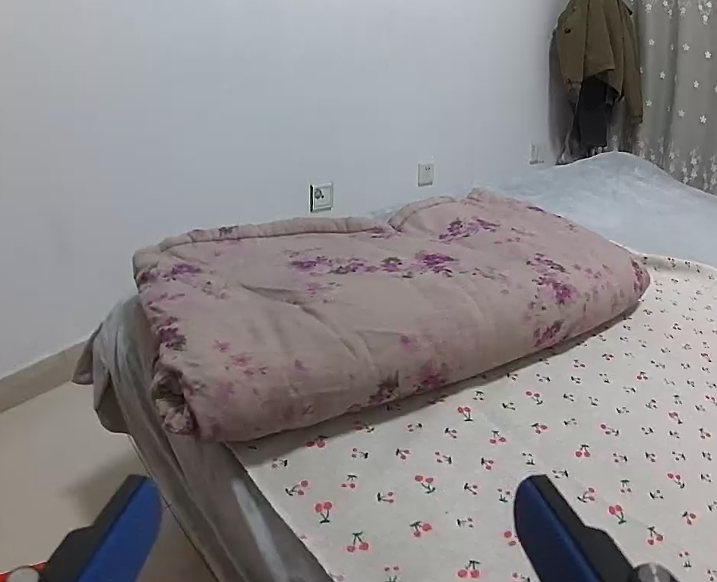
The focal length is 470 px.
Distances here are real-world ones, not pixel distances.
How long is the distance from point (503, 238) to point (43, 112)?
3.797ft

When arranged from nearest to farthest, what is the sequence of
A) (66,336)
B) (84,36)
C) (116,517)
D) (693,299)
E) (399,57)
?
(116,517)
(693,299)
(84,36)
(66,336)
(399,57)

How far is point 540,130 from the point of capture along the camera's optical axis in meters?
2.364

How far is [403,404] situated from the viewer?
38.8 centimetres

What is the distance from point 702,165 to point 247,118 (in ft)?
7.416

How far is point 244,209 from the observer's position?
1468 millimetres

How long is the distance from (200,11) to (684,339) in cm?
138.2

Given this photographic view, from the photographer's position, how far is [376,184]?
5.772ft

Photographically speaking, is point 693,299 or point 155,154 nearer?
point 693,299

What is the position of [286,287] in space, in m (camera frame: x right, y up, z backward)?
(-0.066, 0.003, -0.426)

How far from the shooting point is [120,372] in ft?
1.713

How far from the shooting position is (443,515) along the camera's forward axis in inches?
11.16

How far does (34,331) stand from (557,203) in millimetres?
1418

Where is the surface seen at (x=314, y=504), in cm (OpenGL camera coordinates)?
(-3.1, -14.9, -30.2)

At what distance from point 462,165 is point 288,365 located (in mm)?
1876

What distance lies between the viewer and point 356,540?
0.901 feet

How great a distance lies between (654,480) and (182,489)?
48.1 centimetres

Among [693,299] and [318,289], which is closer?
[318,289]

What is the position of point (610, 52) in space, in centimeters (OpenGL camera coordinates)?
(124.8, 123.4, -187.4)

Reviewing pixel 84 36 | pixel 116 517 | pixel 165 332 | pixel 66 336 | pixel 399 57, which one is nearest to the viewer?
pixel 116 517

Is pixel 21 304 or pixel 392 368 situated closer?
pixel 392 368

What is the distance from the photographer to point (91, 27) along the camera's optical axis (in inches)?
37.83

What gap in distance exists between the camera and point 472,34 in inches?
70.87
